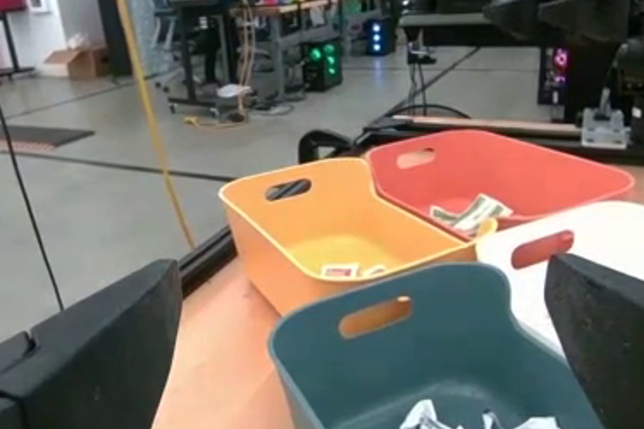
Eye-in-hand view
> Pretend the robot grabs the teal bin at pixel (446, 352) and brings it to the orange bin at pixel (331, 224). Does the gripper carry it left or right in the frame?
[A] right
[B] left
B
> Assuming the teal bin at pixel (446, 352) stays put, should the orange bin at pixel (331, 224) be carried down or up in the picture to reach it?
[A] down
[B] up
A
> Would a robot that picked up the teal bin at pixel (446, 352) and carried it to the orange bin at pixel (331, 224) need to move it farther from the camera or closer to the camera?
[A] farther
[B] closer
A
